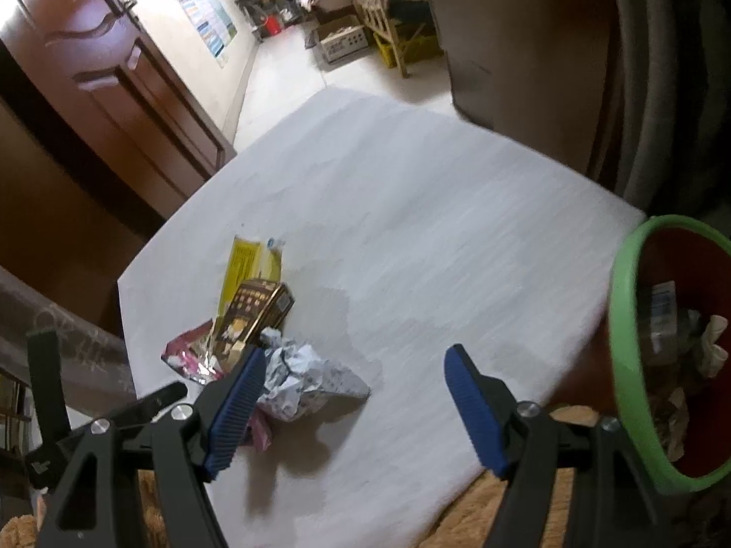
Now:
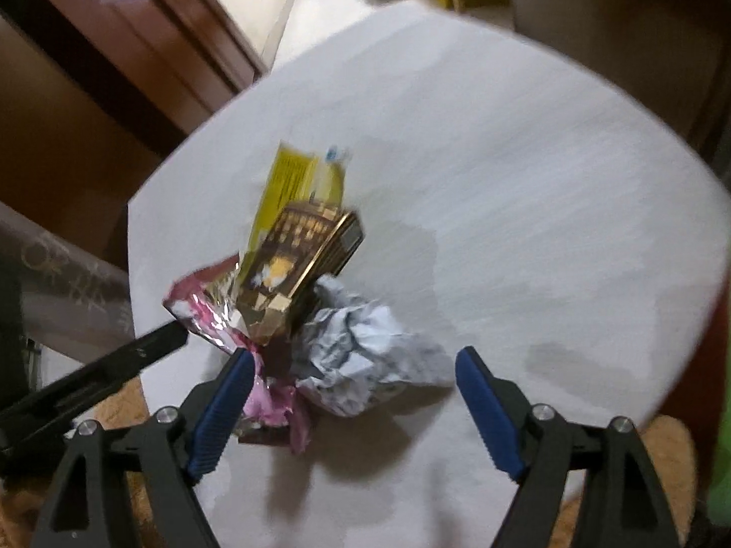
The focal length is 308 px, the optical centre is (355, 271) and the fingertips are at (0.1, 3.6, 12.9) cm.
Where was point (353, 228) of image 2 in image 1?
[285, 295]
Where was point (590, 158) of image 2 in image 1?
[474, 211]
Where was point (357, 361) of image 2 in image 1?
[290, 380]
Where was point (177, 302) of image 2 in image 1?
[170, 357]
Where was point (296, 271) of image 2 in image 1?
[248, 326]
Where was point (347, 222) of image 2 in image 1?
[280, 291]
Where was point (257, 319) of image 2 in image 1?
[225, 358]
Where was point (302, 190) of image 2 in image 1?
[253, 270]
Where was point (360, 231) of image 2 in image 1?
[290, 297]
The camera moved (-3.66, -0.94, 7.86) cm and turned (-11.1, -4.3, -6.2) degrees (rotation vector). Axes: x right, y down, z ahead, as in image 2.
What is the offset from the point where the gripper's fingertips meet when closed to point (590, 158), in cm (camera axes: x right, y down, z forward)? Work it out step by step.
Match in image 1: (474, 211)
Lens distortion: too large to triangulate
Depth by eye ≈ 16.7 cm
Right of the camera ≈ 17.5 cm
Down from the camera ≈ -8.4 cm
From the fingertips = (right, down, depth) − fingertips = (17.5, -8.4, 16.7) − (0.1, 3.6, 12.9) = (17.4, -12.0, 3.8) cm
Between the fingers? no
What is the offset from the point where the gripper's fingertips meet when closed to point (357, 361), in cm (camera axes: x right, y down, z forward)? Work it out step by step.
Match in image 1: (290, 380)
Lens distortion: too large to triangulate
Depth by eye ≈ 13.2 cm
Right of the camera = (x − centre x) × depth ÷ focal length = (357 − 355) × 13.2 ÷ 308 = 0.1 cm
Down from the camera = (y − centre y) × depth ÷ focal length = (361 − 271) × 13.2 ÷ 308 = 3.9 cm
From the fingertips = (right, down, depth) − fingertips = (0.1, 3.9, 13.2) − (0.1, 3.6, 12.9) = (0.0, 0.3, 0.3) cm
Between the fingers? yes
